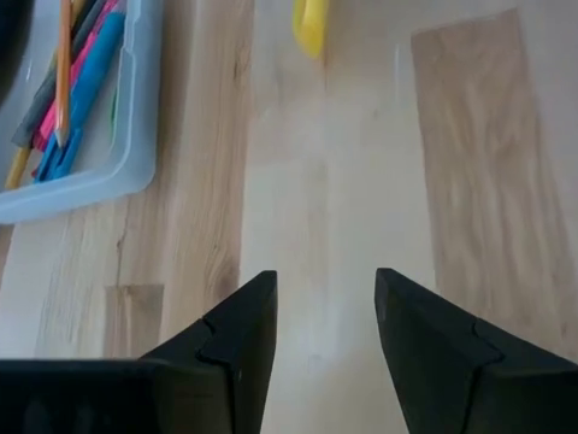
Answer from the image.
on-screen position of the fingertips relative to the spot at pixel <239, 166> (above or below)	below
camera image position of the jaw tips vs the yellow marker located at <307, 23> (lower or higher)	lower
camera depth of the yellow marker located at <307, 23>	19.0 cm
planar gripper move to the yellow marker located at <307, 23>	left: 0.3 cm / up: 8.1 cm
